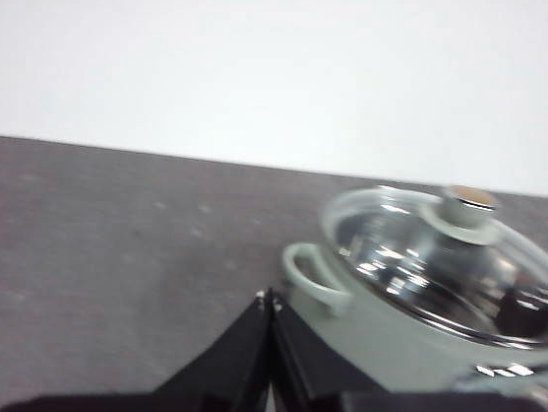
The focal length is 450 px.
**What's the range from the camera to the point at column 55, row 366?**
roughly 0.368 m

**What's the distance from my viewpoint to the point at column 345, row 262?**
roughly 0.349 m

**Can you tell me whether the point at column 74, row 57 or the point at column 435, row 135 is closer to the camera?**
the point at column 74, row 57

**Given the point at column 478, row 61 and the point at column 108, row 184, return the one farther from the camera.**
the point at column 478, row 61

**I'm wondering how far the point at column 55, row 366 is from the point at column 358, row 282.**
roughly 0.258 m

